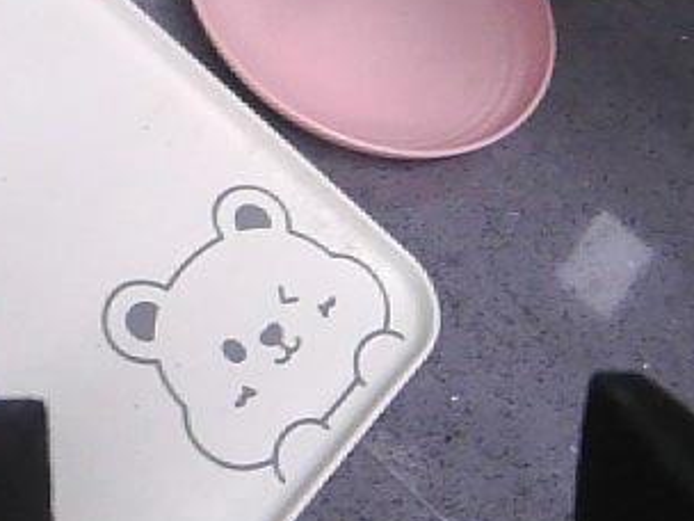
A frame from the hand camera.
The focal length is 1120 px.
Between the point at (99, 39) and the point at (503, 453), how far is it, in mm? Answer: 256
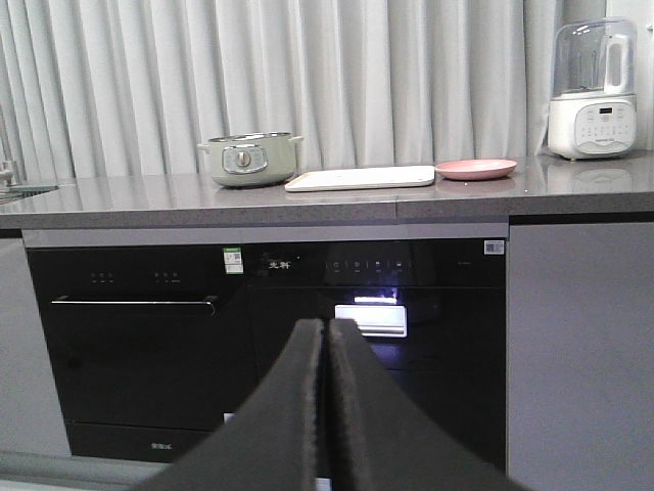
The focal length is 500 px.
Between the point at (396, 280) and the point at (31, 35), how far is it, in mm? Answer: 1664
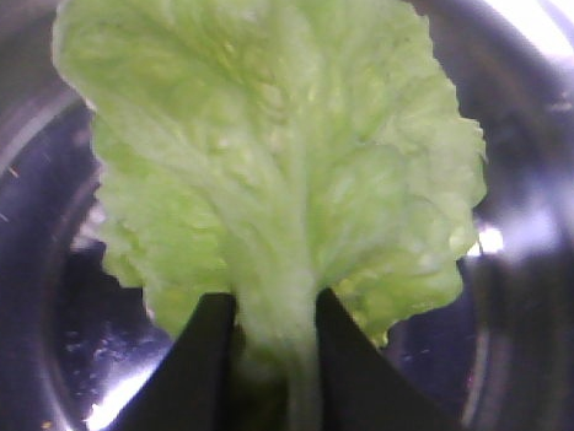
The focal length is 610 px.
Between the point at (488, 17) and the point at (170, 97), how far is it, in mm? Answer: 89
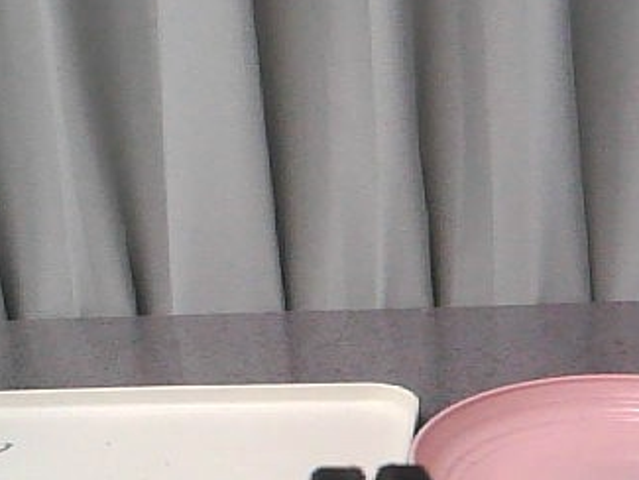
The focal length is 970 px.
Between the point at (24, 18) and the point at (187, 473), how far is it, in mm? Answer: 473
